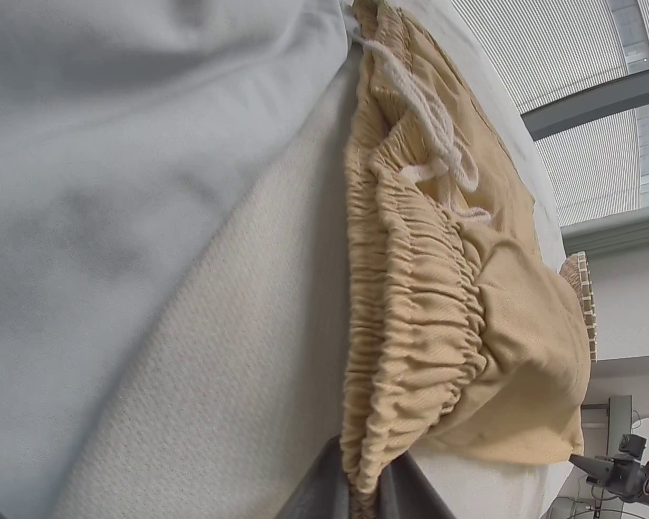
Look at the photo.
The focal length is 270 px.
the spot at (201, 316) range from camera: 7.3 centimetres.
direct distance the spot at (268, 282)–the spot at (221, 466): 5.9 centimetres.
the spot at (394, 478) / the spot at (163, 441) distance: 6.3 centimetres.
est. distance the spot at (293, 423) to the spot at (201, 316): 4.6 centimetres.
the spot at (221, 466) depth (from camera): 6.3 centimetres.
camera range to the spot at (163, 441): 5.8 centimetres.
